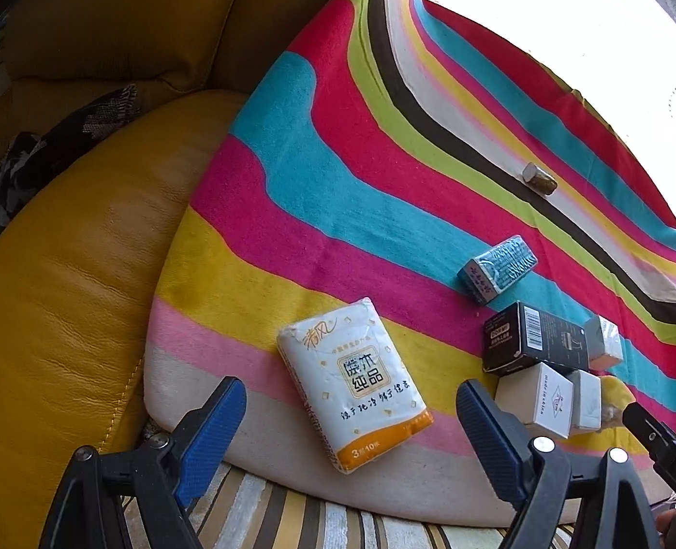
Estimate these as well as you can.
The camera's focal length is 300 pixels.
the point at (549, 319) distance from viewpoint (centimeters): 16.1
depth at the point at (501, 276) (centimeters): 18.3
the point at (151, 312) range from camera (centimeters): 13.0
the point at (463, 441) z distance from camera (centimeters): 14.8
